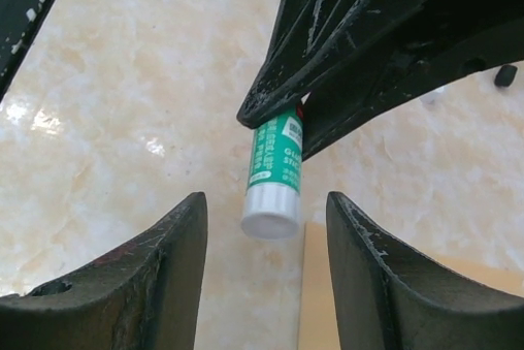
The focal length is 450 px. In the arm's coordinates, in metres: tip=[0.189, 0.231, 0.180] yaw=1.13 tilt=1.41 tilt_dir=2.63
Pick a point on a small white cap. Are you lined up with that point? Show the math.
Small white cap: pixel (270, 218)
Going straight down, the gripper lands at: (266, 204)
Gap right in the image ≈ 0.000 m
Gap up in the image ≈ -0.005 m
Image right, in the arm's axes = (cos(yaw), sin(yaw)) = (cos(1.13), sin(1.13)) = (0.427, 0.904)
Image up, in the arm's axes = (-sin(yaw), cos(yaw)) = (-0.904, 0.427)
Move = gap right * image right + gap up * image up = 0.000 * (0.427, 0.904) + (-0.005) * (-0.904, 0.427) = (0.005, -0.002) m
Goal = tip + move = (0.189, 0.231) + (0.005, -0.002) = (0.194, 0.229) m
Distance to move = sqrt(0.005^2 + (-0.002)^2) = 0.005 m
Lined up (within 0.02 m)? 0.005 < 0.02, so yes
